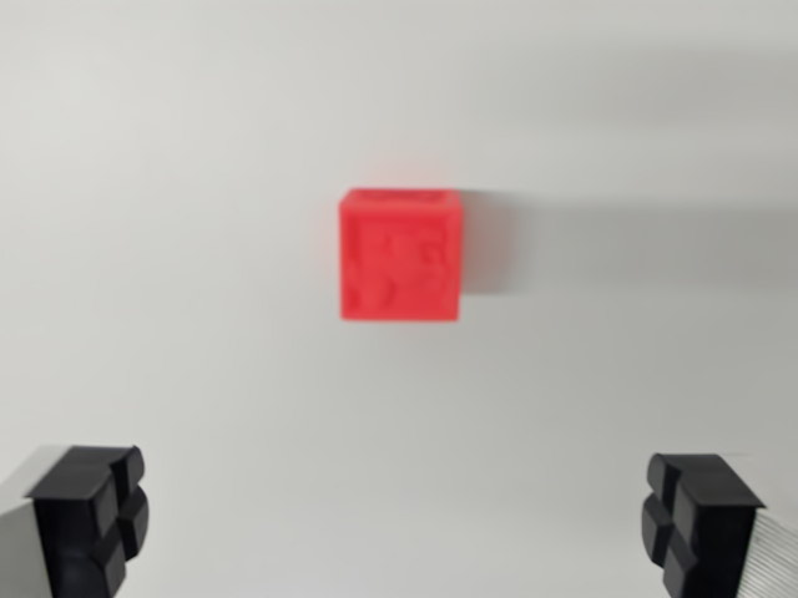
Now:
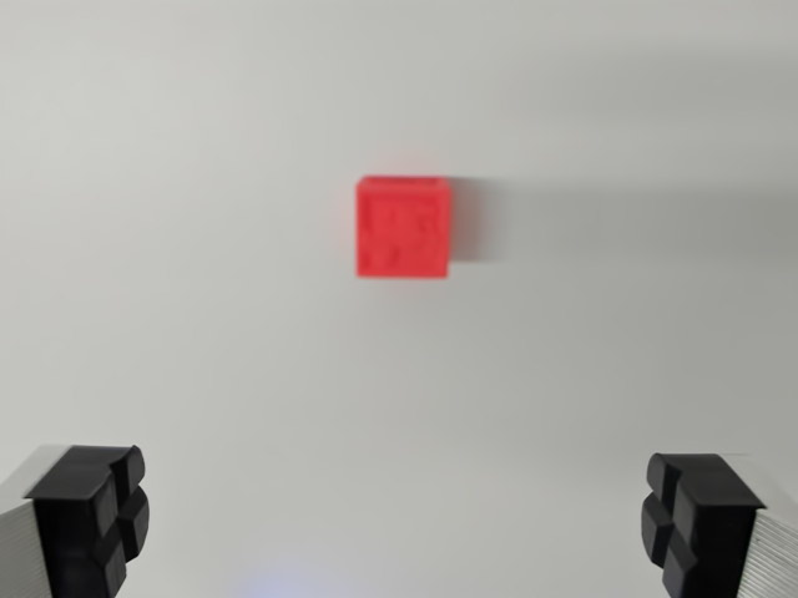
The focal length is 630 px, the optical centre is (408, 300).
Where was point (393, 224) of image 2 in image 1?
[388, 253]
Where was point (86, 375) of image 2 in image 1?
[13, 436]
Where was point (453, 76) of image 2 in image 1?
[462, 64]
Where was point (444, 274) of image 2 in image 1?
[453, 316]
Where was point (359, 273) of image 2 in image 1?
[345, 315]
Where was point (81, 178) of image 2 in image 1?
out of view
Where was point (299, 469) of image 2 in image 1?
[276, 545]
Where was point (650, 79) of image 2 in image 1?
[711, 66]
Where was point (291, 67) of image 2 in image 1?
[257, 54]
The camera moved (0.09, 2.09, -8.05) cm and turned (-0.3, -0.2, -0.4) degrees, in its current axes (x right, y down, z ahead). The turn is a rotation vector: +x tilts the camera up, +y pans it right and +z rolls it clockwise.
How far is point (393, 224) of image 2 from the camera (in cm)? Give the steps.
Match in image 1: (388, 253)
Lens distortion: small
Without the rotation = (388, 253) rotated by (0.3, 0.2, 0.4) degrees = (391, 250)
Shift in y = 250 - 224 = 26 px
Pixels from centre = 250 - 300 = -50 px
Depth = (focal length · move down - pixels from centre · move ahead) / shift = (630 · 2.09 - (-50) · (-8.05)) / 26 = (1316.7 - 402.5) / 26 = 914.2 / 26 = 35.2 cm
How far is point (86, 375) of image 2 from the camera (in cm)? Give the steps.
Match in image 1: (13, 436)
Lens distortion: small
Without the rotation = (13, 436) rotated by (0.3, 0.2, 0.4) degrees = (16, 430)
Shift in x = 16 - 86 = -70 px
Pixels from centre = 16 - 408 = -392 px
Depth = (focal length · move right - pixels from centre · move ahead) / shift = (630 · 0.09 - (-392) · (-8.05)) / (-70) = (56.7 - 3155.6) / (-70) = -3098.9 / (-70) = 44.3 cm
